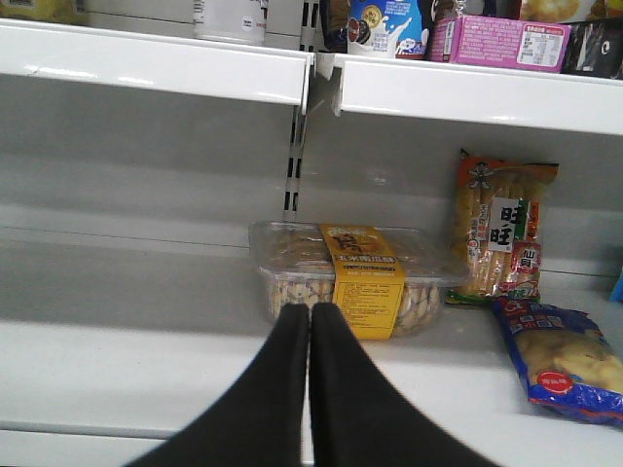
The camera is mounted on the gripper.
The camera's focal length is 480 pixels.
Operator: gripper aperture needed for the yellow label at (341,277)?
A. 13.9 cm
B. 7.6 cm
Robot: B
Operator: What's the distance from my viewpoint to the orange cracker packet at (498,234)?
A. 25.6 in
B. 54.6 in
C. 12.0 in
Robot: A
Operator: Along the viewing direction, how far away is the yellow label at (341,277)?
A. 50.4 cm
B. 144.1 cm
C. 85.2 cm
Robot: A
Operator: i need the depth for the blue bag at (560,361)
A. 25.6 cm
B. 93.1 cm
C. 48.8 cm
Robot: C
